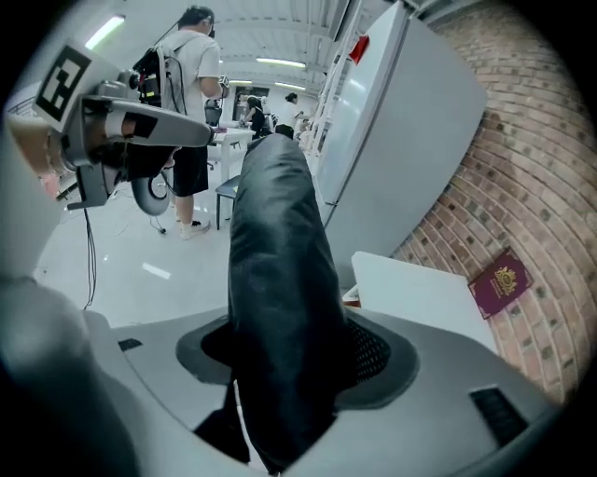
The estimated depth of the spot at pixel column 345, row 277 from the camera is 96.4 centimeters.
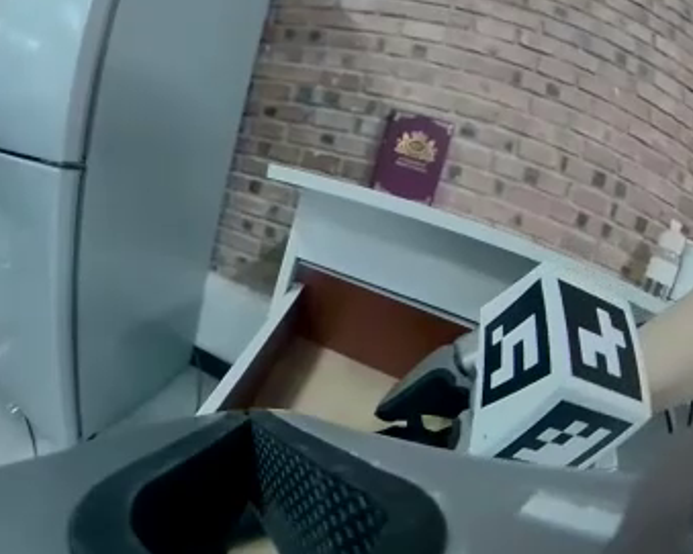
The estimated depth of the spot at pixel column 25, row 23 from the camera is 23.0 centimeters.
